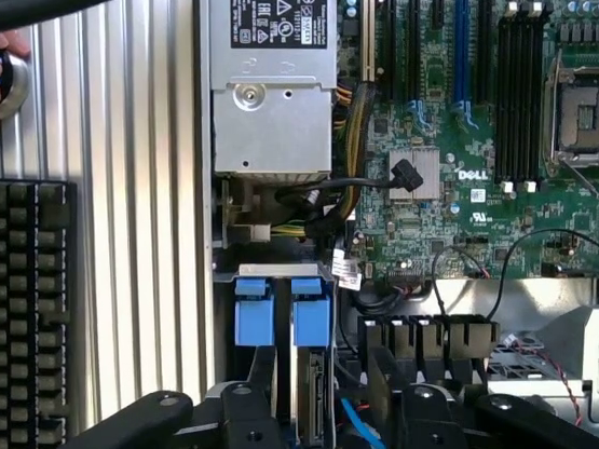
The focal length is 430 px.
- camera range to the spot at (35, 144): 15 in
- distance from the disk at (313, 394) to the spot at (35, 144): 13 in
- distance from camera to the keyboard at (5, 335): 14 in
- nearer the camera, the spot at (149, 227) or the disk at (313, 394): The disk at (313, 394)
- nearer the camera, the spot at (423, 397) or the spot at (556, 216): The spot at (423, 397)
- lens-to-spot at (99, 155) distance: 15 in
